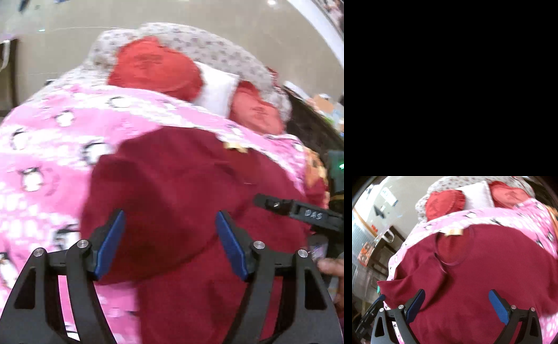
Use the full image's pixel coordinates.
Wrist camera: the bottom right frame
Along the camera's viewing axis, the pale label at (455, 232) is 18.8 centimetres out.
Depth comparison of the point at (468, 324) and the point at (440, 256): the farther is the point at (440, 256).
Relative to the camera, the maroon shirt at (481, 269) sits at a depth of 13.6 centimetres.
